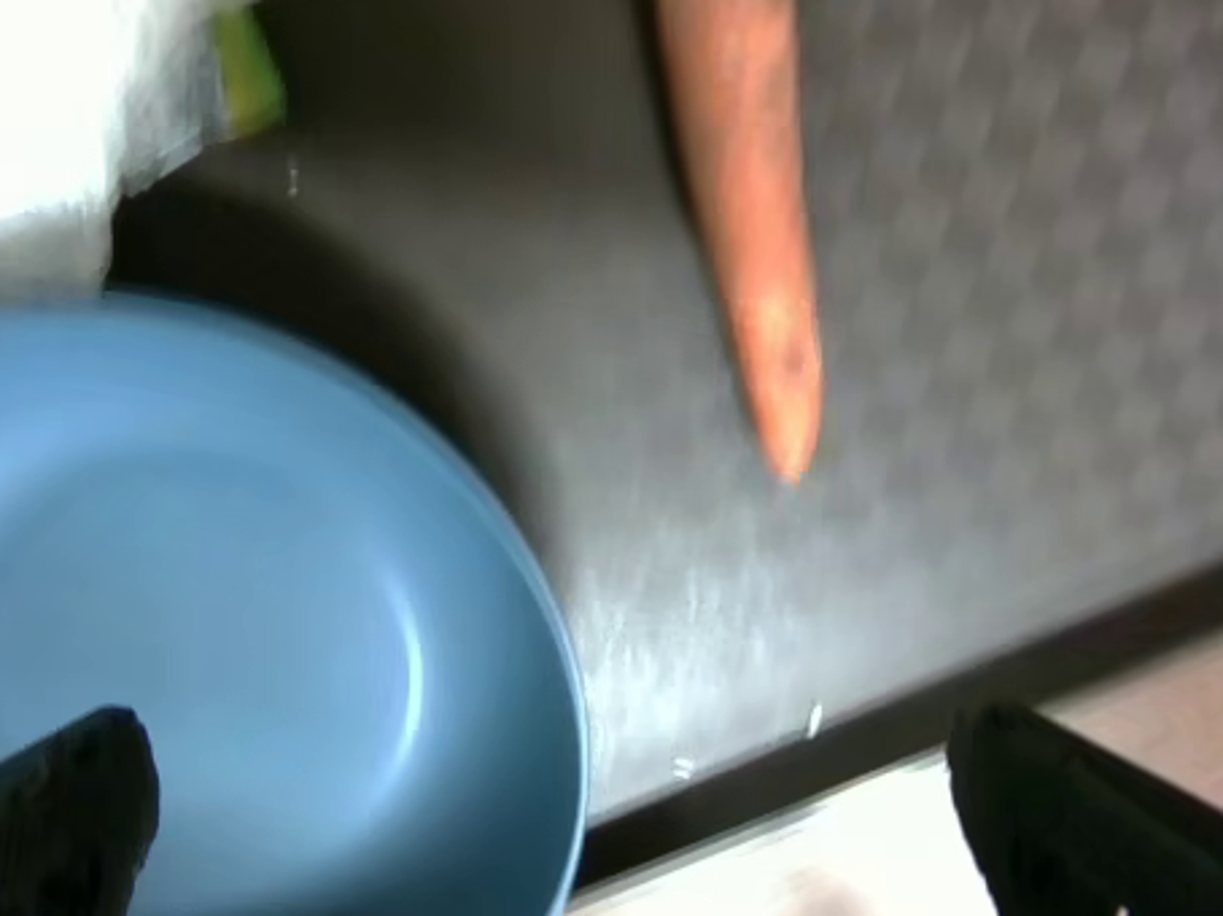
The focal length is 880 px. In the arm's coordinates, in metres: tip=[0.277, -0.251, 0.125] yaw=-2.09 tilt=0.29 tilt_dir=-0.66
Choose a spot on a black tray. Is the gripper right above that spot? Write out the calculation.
Black tray: pixel (1108, 478)
Spot straight below the gripper: (521, 486)
Gap right in the image ≈ 0.155 m
Gap up in the image ≈ 0.001 m
Image right, in the arm's axes = (cos(yaw), sin(yaw)) = (cos(-2.09), sin(-2.09)) = (-0.496, -0.868)
Image up, in the arm's axes = (-sin(yaw), cos(yaw)) = (0.868, -0.496)
Move = gap right × image right + gap up × image up = 0.155 × (-0.496, -0.868) + 0.001 × (0.868, -0.496) = (-0.076, -0.135) m
Target = tip + move = (0.277, -0.251) + (-0.076, -0.135) = (0.201, -0.386) m
Distance to move = √((-0.076)² + (-0.135)²) = 0.155 m
Lined up (within 0.02 m)? 0.155 ≥ 0.02, so no
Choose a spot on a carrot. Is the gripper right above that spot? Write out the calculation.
Carrot: pixel (752, 222)
Spot straight below the gripper: (521, 486)
Gap right in the image ≈ 0.050 m
Gap up in the image ≈ 0.064 m
Image right, in the arm's axes = (cos(yaw), sin(yaw)) = (cos(-2.09), sin(-2.09)) = (-0.496, -0.868)
Image up, in the arm's axes = (-sin(yaw), cos(yaw)) = (0.868, -0.496)
Move = gap right × image right + gap up × image up = 0.050 × (-0.496, -0.868) + 0.064 × (0.868, -0.496) = (0.031, -0.075) m
Target = tip + move = (0.277, -0.251) + (0.031, -0.075) = (0.308, -0.326) m
Distance to move = √(0.031² + (-0.075)²) = 0.081 m
Lined up (within 0.02 m)? 0.081 ≥ 0.02, so no
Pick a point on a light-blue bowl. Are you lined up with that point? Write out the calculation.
Light-blue bowl: pixel (76, 507)
Spot straight below the gripper: (521, 486)
Gap right in the image ≈ -0.113 m
Gap up in the image ≈ -0.006 m
Image right, in the arm's axes = (cos(yaw), sin(yaw)) = (cos(-2.09), sin(-2.09)) = (-0.496, -0.868)
Image up, in the arm's axes = (-sin(yaw), cos(yaw)) = (0.868, -0.496)
Move = gap right × image right + gap up × image up = -0.113 × (-0.496, -0.868) + (-0.006) × (0.868, -0.496) = (0.051, 0.101) m
Target = tip + move = (0.277, -0.251) + (0.051, 0.101) = (0.328, -0.150) m
Distance to move = √(0.051² + 0.101²) = 0.113 m
Lined up (within 0.02 m)? 0.113 ≥ 0.02, so no
